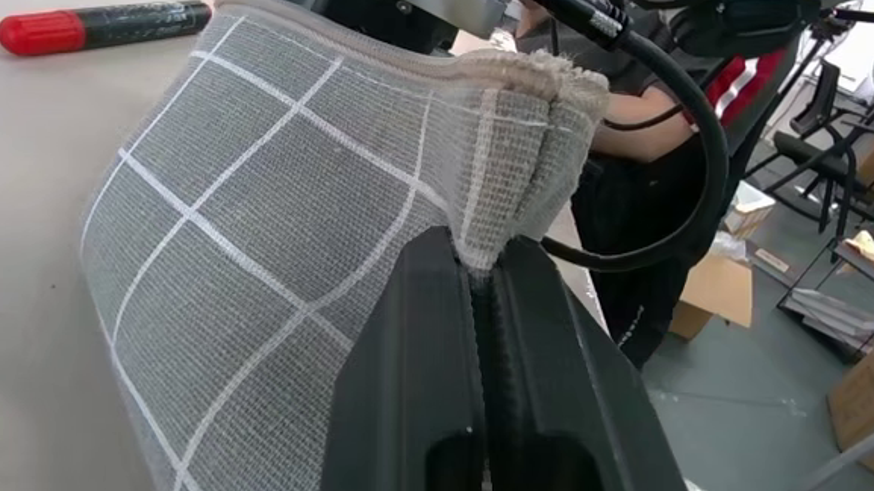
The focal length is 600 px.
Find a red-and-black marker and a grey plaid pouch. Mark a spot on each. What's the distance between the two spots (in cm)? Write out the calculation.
Red-and-black marker: pixel (67, 31), depth ≈ 28.2 cm
Grey plaid pouch: pixel (306, 146), depth ≈ 13.7 cm
Gap in the image plane ≈ 15.7 cm
Depth gap = 28.2 - 13.7 = 14.5 cm
Distance = √(gap in the image plane² + depth gap²) = √(15.7² + 14.5²) = 21.4 cm
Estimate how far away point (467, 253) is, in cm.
8.1
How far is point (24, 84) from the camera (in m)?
0.250
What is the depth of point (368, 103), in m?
0.134
